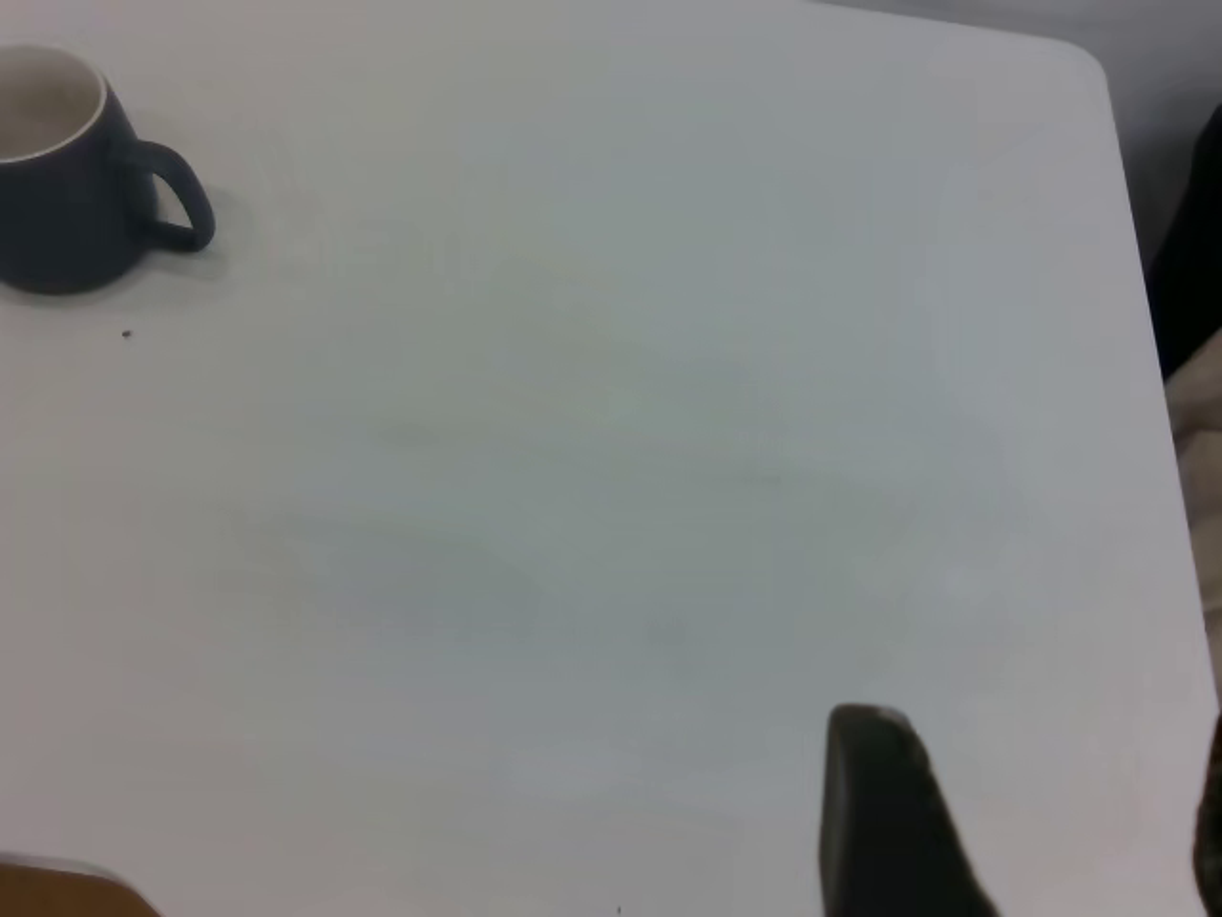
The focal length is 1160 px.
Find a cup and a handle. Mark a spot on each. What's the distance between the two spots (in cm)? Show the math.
Cup: at (79, 195), depth ≈ 51.0 cm
Handle: at (149, 157), depth ≈ 52.3 cm
Difference across the image ≈ 3.3 cm
Depth difference = 52.3 − 51.0 = 1.3 cm
Straight-line distance = √(difference across the image² + depth difference²) = √(3.3² + 1.3²) = 3.5 cm
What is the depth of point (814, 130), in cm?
67.4
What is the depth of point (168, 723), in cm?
46.6
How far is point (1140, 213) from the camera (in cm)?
92.7
